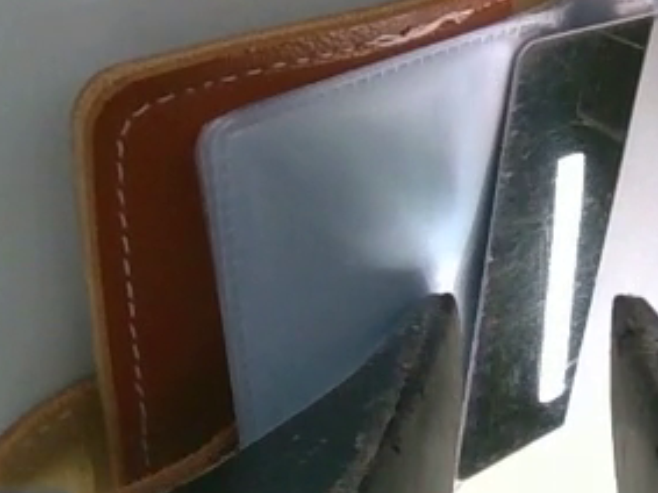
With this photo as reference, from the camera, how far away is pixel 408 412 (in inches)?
4.06

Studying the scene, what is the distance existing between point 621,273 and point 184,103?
0.325 ft

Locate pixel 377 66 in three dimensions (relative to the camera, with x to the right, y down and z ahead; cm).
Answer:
(0.6, -2.1, 11.6)

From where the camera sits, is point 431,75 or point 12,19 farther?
point 431,75

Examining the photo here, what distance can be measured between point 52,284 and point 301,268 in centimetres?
2.7

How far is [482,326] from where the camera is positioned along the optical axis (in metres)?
0.156

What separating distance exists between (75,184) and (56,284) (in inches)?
0.49

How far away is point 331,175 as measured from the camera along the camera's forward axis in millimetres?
118

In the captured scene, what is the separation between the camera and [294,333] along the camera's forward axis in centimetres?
12.5

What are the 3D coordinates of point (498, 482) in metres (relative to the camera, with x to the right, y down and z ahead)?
(0.037, 0.051, 0.216)

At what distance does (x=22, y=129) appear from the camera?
0.336ft

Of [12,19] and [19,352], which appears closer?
[12,19]

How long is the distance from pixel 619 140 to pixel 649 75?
1.1 centimetres

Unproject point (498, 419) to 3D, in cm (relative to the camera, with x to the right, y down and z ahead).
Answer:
(3.1, 3.1, 17.9)

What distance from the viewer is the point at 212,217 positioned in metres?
0.111

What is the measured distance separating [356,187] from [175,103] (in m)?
0.026

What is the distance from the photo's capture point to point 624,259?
0.174 m

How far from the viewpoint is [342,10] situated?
0.119 metres

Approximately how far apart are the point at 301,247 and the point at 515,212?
39 millimetres

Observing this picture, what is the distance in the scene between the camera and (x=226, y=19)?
0.110 meters
